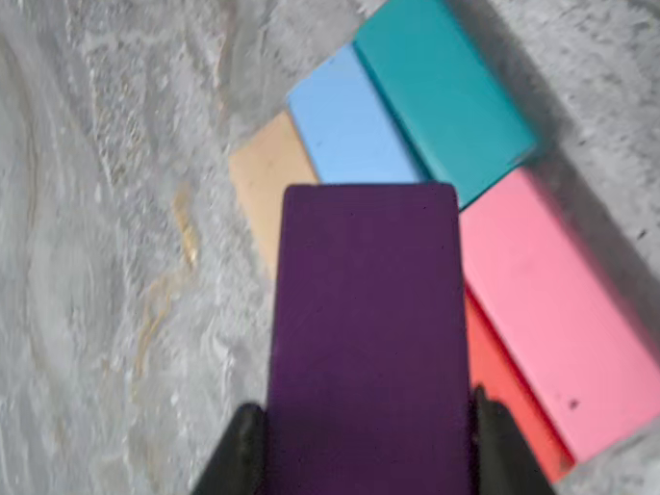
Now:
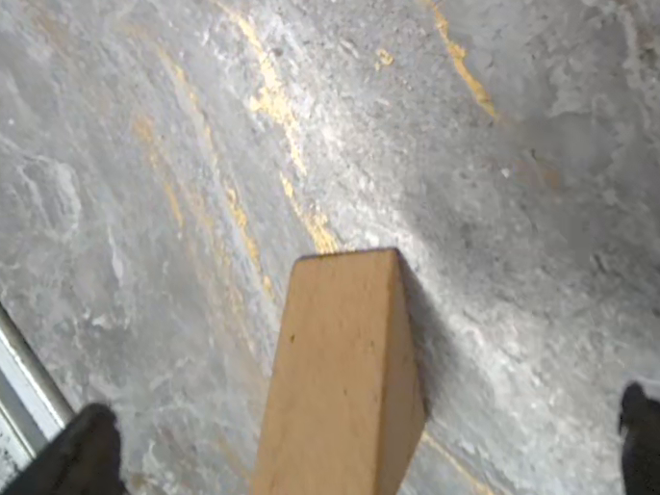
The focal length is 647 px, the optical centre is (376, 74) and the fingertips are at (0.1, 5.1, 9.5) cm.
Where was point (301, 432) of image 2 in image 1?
out of view
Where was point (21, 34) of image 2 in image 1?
[42, 421]
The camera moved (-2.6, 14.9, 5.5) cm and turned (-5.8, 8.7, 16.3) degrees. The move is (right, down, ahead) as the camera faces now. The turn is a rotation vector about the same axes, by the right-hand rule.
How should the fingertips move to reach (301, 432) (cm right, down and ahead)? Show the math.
Match in image 1: out of view, so can't triangulate
Estimated depth ~ 13.2 cm
Right of the camera ~ -1.5 cm
Down from the camera ~ 6.8 cm
From the fingertips = (right, down, depth) - fingertips = (-1.5, 6.8, 13.2) - (0.1, 5.1, 9.5) = (-1.6, 1.7, 3.7) cm
Between the fingers? no
